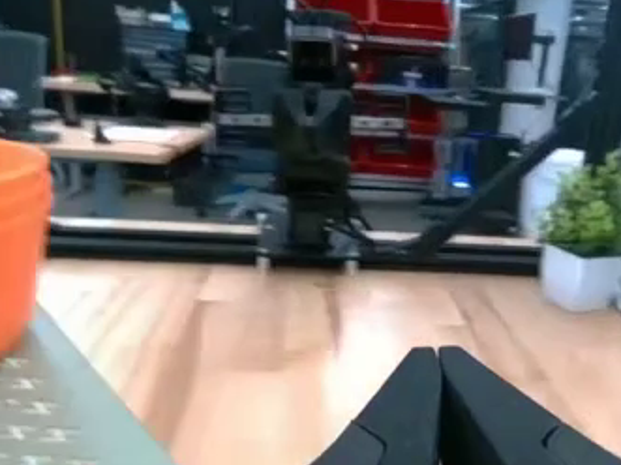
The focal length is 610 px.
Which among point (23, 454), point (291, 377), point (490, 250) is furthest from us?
point (490, 250)

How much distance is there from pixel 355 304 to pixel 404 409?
59.6 cm

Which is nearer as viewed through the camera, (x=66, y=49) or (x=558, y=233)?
(x=558, y=233)

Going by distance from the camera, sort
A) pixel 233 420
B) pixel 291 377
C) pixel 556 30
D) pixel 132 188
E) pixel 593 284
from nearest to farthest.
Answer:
pixel 233 420 → pixel 291 377 → pixel 593 284 → pixel 132 188 → pixel 556 30

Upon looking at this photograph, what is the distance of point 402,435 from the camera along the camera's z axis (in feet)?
0.228

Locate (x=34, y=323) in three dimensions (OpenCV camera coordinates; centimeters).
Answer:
(-9.8, 3.3, 23.0)

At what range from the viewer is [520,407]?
0.246ft

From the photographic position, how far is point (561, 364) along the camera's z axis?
540mm

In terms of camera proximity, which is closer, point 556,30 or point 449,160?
point 449,160

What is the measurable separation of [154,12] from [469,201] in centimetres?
394.8

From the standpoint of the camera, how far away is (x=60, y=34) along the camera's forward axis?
426.3cm

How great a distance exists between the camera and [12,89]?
2954 mm

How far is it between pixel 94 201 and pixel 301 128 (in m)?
2.013

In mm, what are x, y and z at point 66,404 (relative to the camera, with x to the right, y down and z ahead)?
(-69, 50, 181)

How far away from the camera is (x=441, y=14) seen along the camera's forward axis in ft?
13.803

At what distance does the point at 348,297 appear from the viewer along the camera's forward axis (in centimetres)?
68.7

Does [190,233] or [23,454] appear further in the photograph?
[190,233]

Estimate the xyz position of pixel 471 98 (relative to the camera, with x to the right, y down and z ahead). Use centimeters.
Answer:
(97.0, -79.9, 360.0)

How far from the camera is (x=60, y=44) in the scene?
427.4 cm

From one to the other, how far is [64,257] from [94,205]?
1.702m

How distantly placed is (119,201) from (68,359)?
2314 millimetres

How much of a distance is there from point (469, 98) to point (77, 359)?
3.648 metres

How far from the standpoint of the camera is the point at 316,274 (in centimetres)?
76.2
